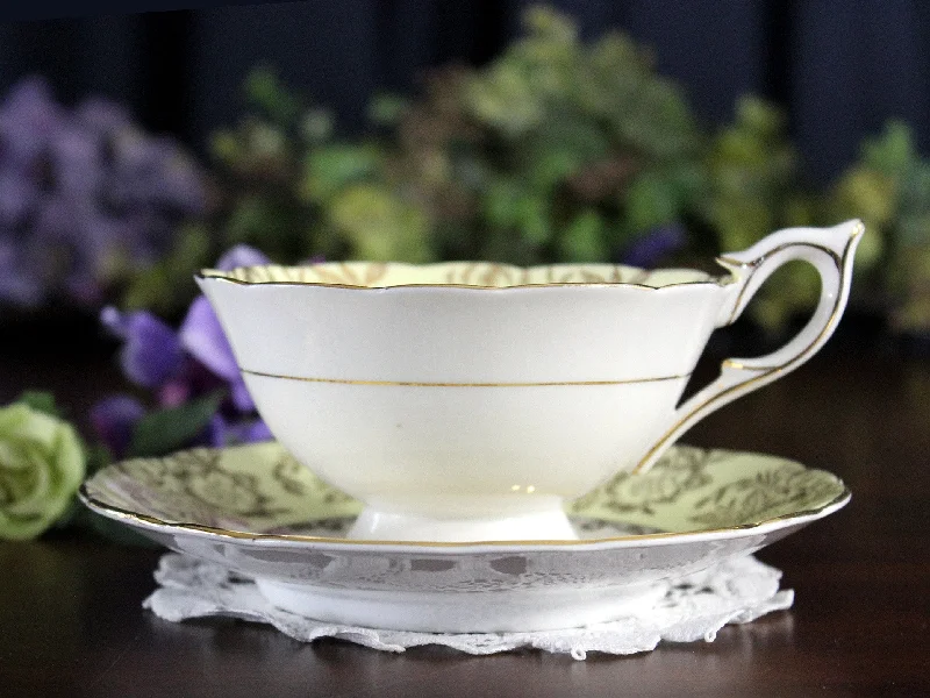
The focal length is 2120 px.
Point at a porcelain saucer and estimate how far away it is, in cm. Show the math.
Position in the image: (464, 576)
Endpoints: (80, 494), (848, 500)
Size in pixels = √((848 − 80)² + (500 − 494)²) = 768 px
Actual size ≈ 13.7 cm
Distance from the camera = focal length × actual size ÷ size in pixels = 2120 × 13.7 ÷ 768 = 37.8 cm
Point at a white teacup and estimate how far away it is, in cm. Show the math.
Position in the image: (500, 375)
Endpoints: (258, 403), (830, 333)
Size in pixels = √((830 − 258)² + (403 − 333)²) = 576 px
Actual size ≈ 10.7 cm
Distance from the camera = focal length × actual size ÷ size in pixels = 2120 × 10.7 ÷ 576 = 39.4 cm
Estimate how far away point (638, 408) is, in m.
0.401
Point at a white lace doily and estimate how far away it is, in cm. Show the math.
Position in the image: (617, 636)
Endpoints: (143, 604), (789, 604)
Size in pixels = 789 − 143 = 646 px
Actual size ≈ 11.8 cm
Distance from the camera = focal length × actual size ÷ size in pixels = 2120 × 11.8 ÷ 646 = 38.7 cm
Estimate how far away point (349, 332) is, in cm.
38.5
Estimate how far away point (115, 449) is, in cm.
51.6
